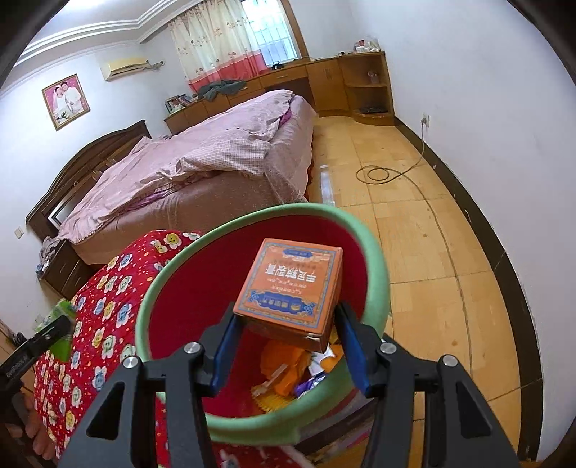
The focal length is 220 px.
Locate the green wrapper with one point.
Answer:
(61,313)

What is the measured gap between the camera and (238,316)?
0.10 meters

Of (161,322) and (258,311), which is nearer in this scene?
(258,311)

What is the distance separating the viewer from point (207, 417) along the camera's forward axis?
0.11 meters

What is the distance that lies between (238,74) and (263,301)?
3501mm

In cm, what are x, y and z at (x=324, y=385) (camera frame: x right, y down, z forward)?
(2.0, 7.6, 10.7)

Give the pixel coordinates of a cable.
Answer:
(378, 172)

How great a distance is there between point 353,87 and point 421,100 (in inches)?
44.67

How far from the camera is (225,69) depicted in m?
2.34

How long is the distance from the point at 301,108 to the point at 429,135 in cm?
98.0

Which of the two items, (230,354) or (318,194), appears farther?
(318,194)

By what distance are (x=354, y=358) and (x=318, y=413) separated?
6.2 centimetres

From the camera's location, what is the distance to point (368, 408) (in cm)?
27.4

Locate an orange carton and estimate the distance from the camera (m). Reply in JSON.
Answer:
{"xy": [291, 288], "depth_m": 0.102}

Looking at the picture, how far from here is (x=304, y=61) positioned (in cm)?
222.0

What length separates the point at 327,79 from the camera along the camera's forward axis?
2.04 metres

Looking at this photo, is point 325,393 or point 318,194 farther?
point 318,194

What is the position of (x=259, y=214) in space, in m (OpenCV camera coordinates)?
(-0.037, -0.045, 0.274)

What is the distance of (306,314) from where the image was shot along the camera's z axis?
9.3 cm

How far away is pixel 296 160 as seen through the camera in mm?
975
